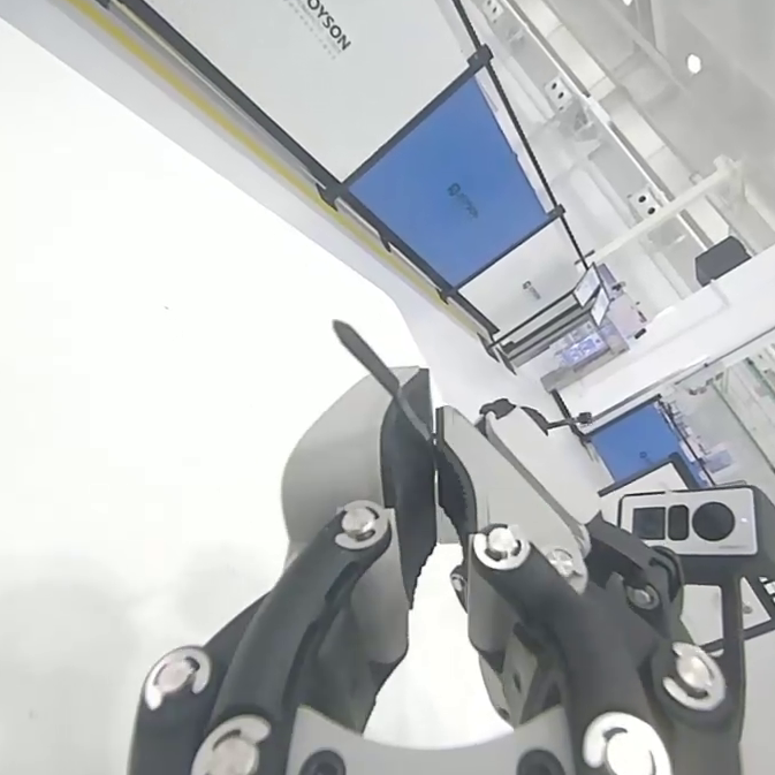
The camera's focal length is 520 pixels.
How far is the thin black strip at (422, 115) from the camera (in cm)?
233.3
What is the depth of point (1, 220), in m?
0.263
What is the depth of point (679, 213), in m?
4.818
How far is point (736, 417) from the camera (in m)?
4.608
